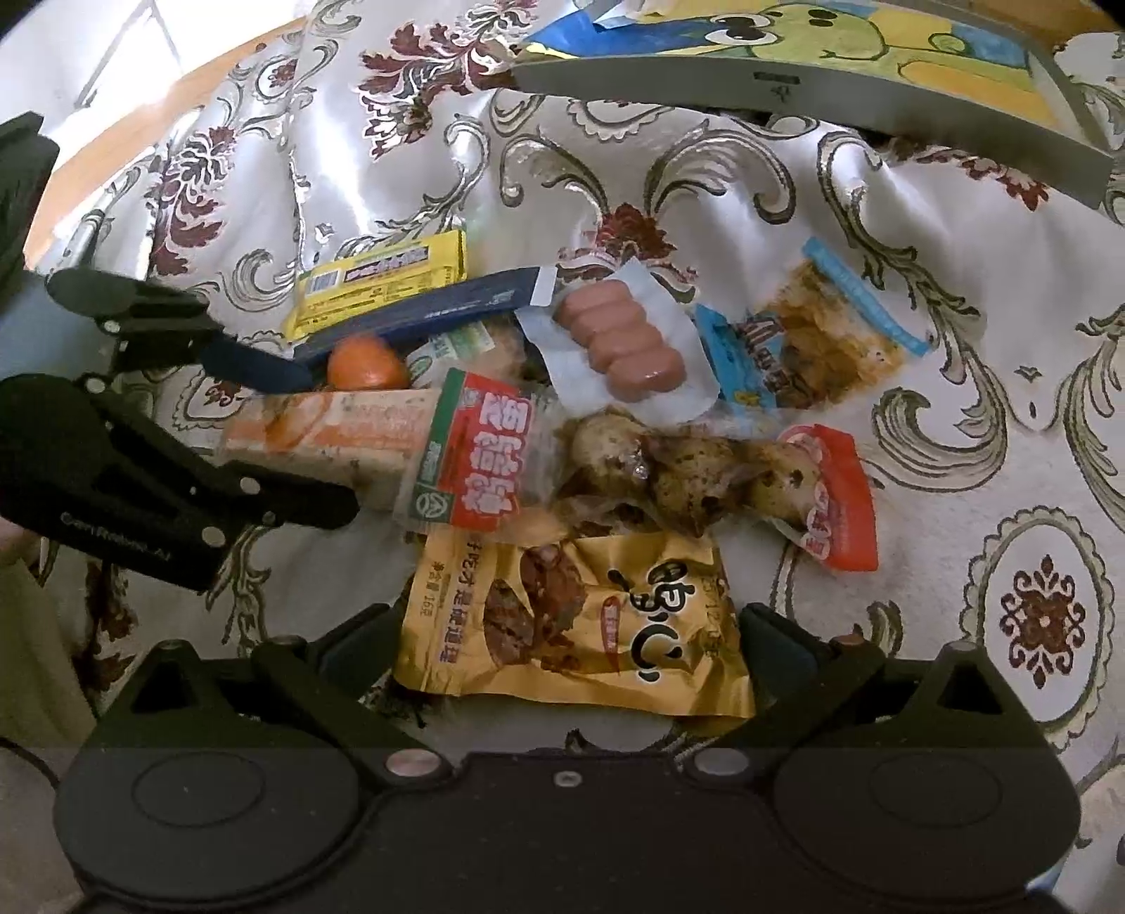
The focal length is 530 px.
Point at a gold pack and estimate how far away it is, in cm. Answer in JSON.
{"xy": [583, 619], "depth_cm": 14.1}
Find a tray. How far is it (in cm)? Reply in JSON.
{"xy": [808, 92], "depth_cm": 18.2}
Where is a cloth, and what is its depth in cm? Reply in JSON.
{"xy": [985, 393], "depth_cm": 16.0}
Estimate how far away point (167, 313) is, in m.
0.160
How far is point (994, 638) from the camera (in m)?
0.111
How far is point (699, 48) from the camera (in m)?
0.265
